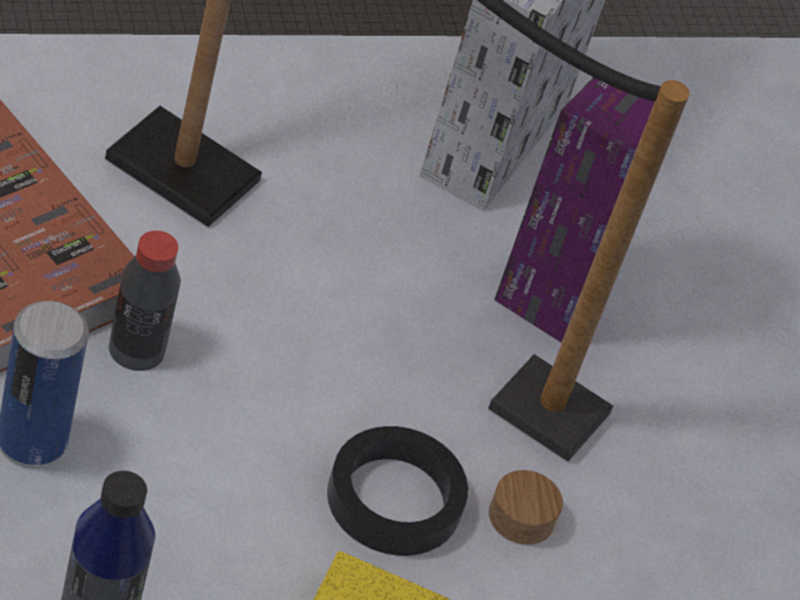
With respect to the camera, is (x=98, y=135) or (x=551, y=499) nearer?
(x=551, y=499)

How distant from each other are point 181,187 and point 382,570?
0.403m

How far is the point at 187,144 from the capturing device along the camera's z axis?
2.231 m

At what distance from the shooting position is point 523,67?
218.6cm

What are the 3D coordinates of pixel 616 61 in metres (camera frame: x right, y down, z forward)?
(0.193, -0.213, 2.464)

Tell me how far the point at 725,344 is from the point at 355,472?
0.356 metres

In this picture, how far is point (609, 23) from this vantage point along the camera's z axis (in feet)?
12.224

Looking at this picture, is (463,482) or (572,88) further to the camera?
(572,88)

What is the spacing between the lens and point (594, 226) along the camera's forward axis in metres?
2.132

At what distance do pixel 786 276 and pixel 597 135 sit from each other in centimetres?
32.9

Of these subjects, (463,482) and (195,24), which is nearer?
(463,482)

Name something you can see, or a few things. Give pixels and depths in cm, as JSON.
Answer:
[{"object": "cylinder", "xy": [525, 507], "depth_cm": 207.8}, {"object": "bottle", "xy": [112, 543], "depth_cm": 185.1}]

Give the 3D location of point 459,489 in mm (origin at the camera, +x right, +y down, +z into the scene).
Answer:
(45, 142, 2079)

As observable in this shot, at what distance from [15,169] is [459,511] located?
1.482 feet

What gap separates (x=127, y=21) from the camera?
11.609 ft

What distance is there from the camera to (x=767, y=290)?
2316mm

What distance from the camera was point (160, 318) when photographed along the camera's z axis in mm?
2079

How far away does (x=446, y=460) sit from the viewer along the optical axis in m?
2.095
